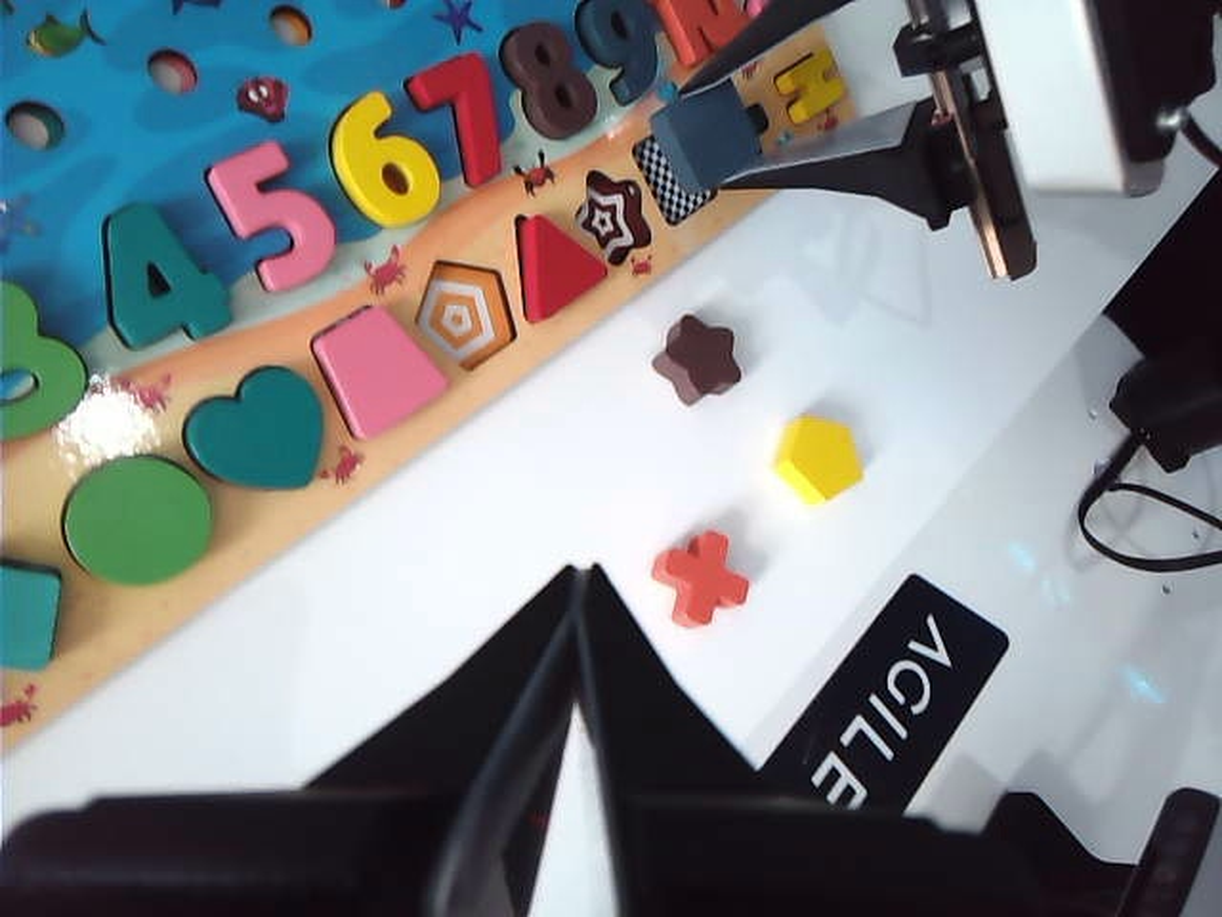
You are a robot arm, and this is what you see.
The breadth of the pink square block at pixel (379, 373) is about 3.3 cm.
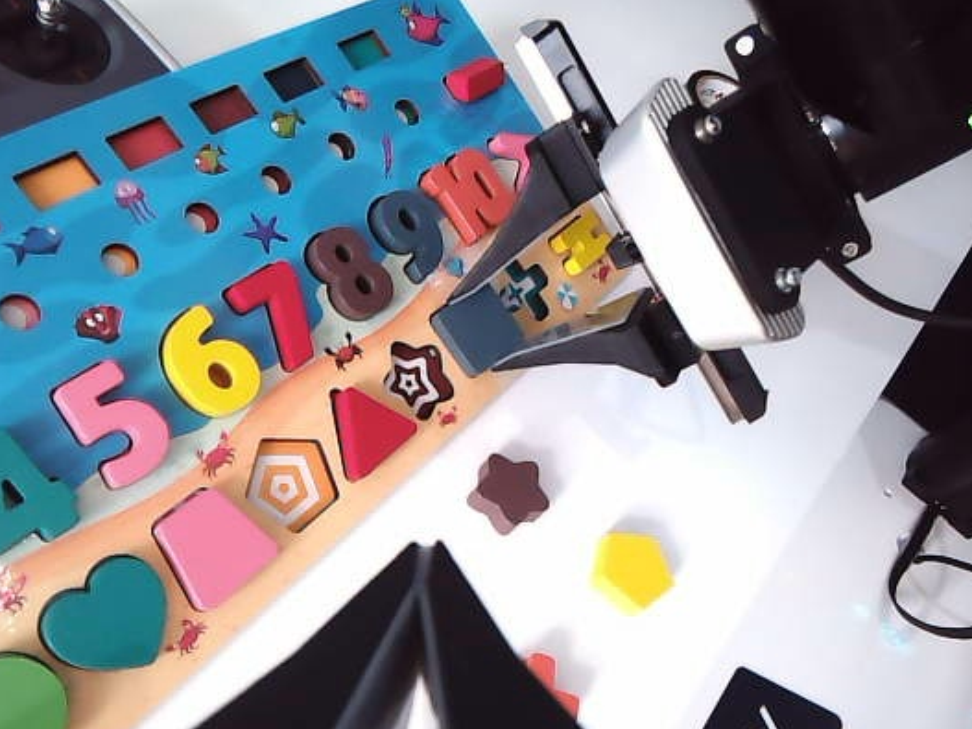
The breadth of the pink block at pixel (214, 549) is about 3.2 cm.
